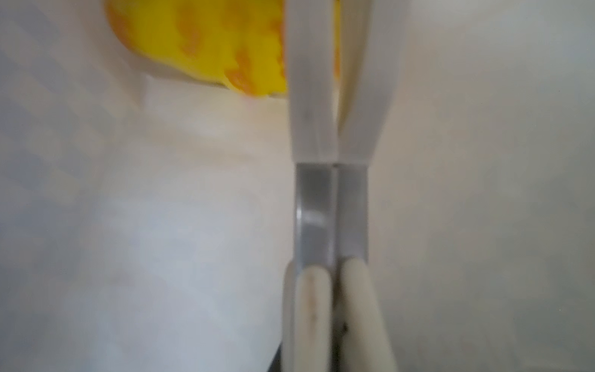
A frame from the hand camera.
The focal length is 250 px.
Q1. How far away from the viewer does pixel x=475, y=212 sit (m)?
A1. approx. 0.128 meters

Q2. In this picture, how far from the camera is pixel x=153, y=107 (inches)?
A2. approx. 8.1 inches

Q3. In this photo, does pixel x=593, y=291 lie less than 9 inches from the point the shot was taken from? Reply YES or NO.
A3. YES

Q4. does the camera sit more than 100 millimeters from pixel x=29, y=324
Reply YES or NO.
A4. YES

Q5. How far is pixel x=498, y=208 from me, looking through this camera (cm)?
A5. approx. 12.5 centimeters

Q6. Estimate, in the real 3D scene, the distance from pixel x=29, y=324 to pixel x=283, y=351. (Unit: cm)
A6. approx. 26.3 centimeters

